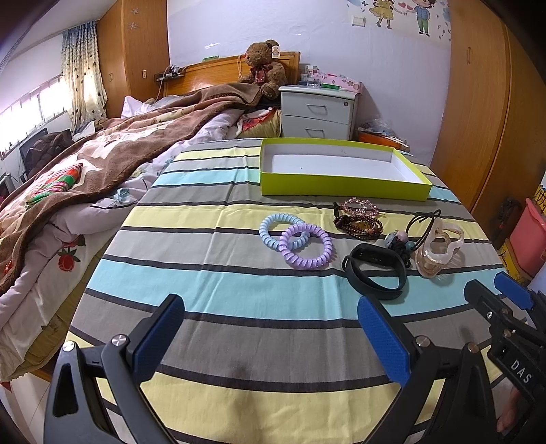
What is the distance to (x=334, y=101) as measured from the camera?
856 mm

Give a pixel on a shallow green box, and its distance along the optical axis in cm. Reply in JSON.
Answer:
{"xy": [341, 186], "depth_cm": 26.7}

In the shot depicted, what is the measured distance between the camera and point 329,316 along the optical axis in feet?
0.52

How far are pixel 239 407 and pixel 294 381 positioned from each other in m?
0.04

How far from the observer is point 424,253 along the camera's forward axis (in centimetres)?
16.9

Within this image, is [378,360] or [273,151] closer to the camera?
[378,360]

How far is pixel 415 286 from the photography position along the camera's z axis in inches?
6.74

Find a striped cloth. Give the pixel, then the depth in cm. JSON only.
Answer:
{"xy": [212, 212], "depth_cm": 25.7}

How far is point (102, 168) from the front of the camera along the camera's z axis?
0.57m

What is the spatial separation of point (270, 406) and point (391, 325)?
0.318 feet

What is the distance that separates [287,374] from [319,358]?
27 mm

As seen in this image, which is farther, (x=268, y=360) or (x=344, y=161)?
(x=344, y=161)

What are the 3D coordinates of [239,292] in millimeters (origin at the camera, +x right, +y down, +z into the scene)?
(-26, 50, 176)

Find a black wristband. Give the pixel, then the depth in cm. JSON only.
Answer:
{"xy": [375, 272], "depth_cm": 18.8}

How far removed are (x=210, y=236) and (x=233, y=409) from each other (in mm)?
173

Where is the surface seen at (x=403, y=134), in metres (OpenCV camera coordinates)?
(0.938, -0.707, 1.126)

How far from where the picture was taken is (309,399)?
10.9 centimetres

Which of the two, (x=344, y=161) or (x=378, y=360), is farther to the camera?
(x=344, y=161)

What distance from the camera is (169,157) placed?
546 millimetres

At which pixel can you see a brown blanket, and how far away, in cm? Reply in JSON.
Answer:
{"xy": [113, 150], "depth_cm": 60.5}

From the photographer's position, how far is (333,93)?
835 mm

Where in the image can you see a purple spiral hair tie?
[309,251]

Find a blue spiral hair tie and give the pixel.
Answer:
(270,230)
